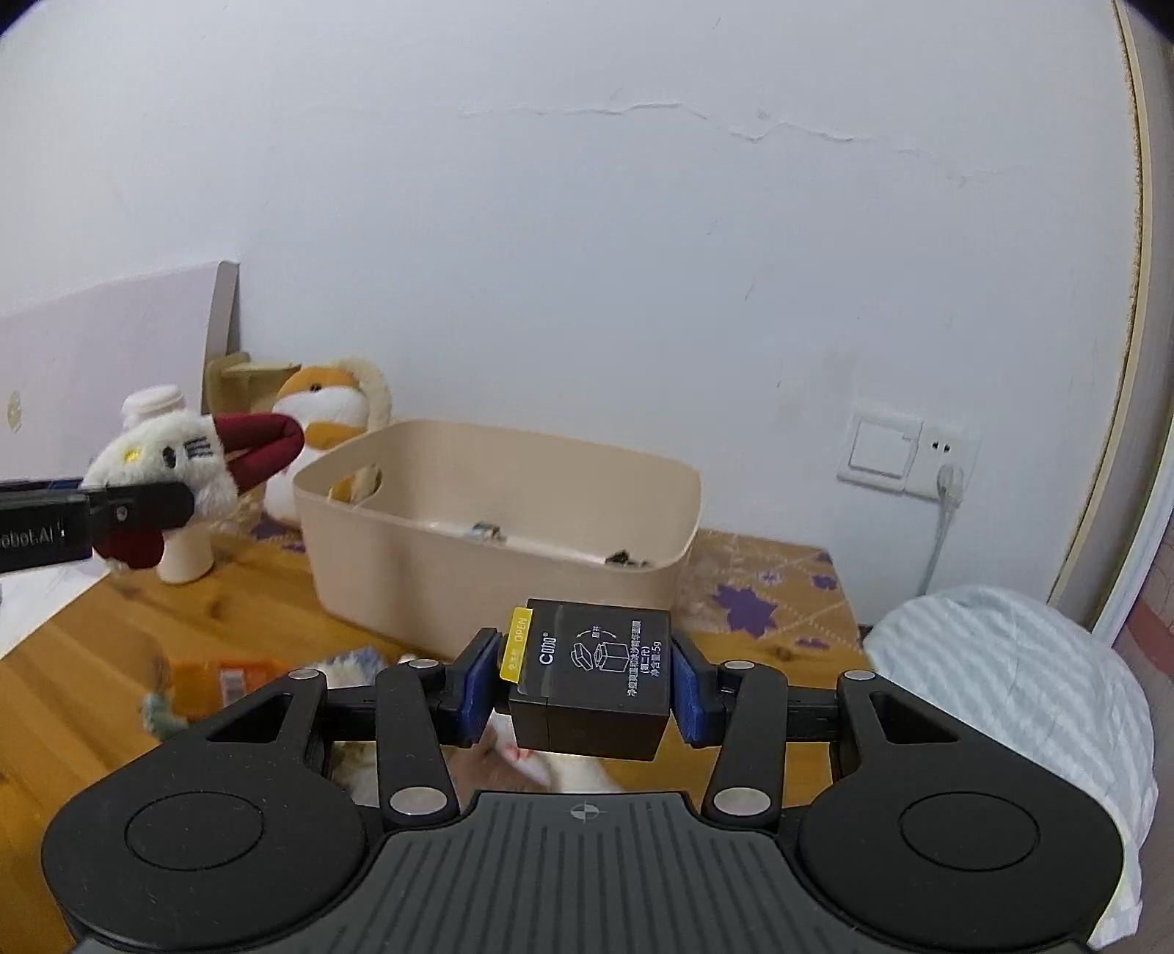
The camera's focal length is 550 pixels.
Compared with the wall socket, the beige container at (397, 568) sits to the left in the photo.
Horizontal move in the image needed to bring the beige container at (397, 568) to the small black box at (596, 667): right.
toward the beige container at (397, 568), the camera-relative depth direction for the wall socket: closer
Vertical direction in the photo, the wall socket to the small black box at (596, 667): down.
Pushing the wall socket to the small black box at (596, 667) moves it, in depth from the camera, closer
